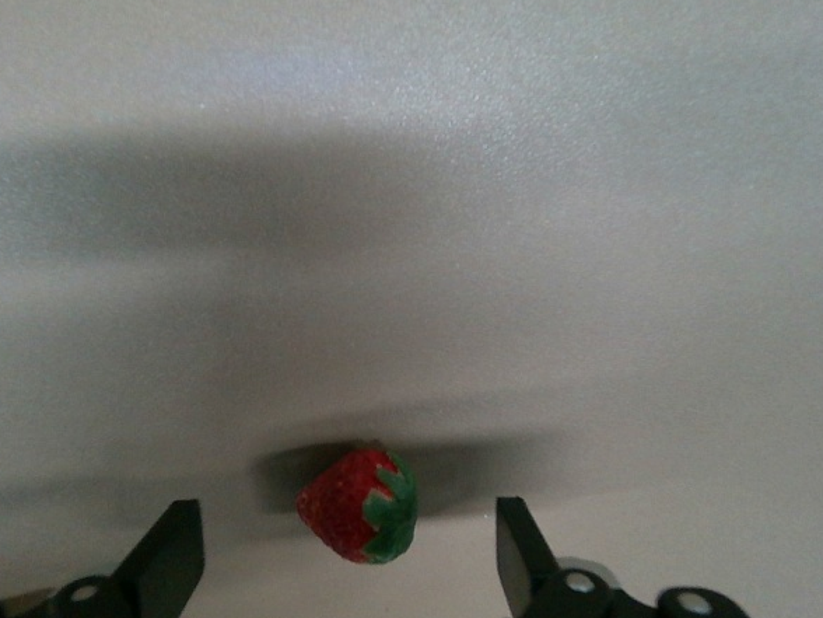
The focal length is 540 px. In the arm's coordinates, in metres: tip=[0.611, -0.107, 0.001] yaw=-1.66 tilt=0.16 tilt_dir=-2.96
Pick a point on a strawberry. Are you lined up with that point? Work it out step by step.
Strawberry: at (357, 505)
Spot straight below the gripper: (349, 513)
Gap right in the picture ~ 0.003 m
Gap up in the picture ~ 0.012 m
Picture right, in the arm's axes = (cos(yaw), sin(yaw)) = (cos(-1.66), sin(-1.66)) = (-0.089, -0.996)
Picture up, in the arm's axes = (-sin(yaw), cos(yaw)) = (0.996, -0.089)
Move = gap right * picture right + gap up * picture up = 0.003 * (-0.089, -0.996) + 0.012 * (0.996, -0.089) = (0.012, -0.004) m
Goal = tip + move = (0.611, -0.107) + (0.012, -0.004) = (0.623, -0.111) m
Distance to move = sqrt(0.012**2 + (-0.004)**2) = 0.013 m
Lined up (within 0.02 m)? 0.013 < 0.02, so yes
